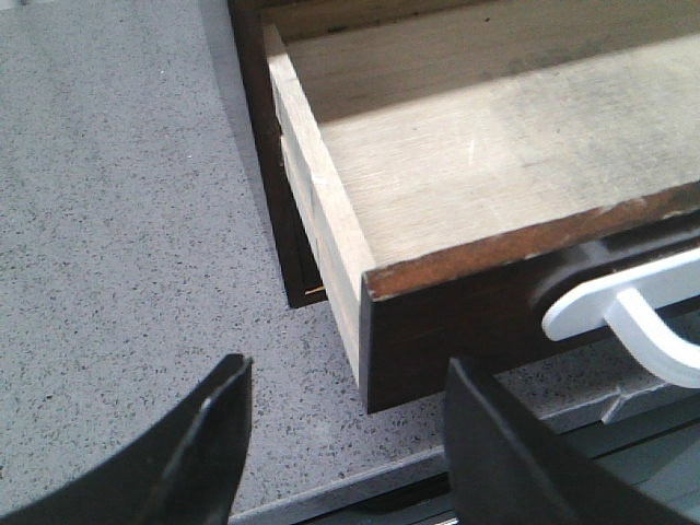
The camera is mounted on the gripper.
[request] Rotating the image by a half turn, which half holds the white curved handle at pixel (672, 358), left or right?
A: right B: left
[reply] B
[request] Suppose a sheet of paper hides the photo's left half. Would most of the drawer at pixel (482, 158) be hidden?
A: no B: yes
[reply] A
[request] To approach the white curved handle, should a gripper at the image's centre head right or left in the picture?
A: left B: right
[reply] B
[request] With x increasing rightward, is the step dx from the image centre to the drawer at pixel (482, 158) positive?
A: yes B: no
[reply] A
